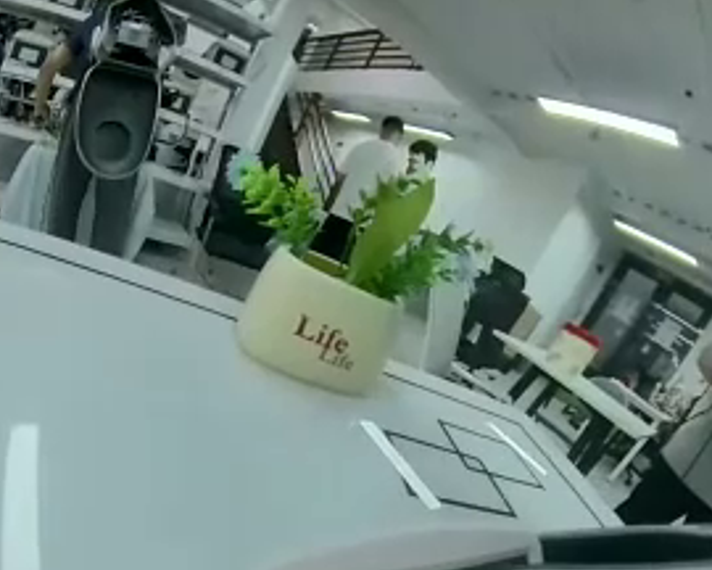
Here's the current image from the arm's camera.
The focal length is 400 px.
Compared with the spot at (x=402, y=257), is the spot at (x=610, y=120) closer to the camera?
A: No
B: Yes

A: No

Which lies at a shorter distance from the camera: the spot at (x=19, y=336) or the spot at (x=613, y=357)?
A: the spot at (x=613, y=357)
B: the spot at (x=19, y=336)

B: the spot at (x=19, y=336)

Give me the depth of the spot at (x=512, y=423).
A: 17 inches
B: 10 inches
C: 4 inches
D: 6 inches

A: 17 inches

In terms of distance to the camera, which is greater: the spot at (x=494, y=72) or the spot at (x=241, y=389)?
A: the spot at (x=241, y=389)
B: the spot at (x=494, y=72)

B: the spot at (x=494, y=72)

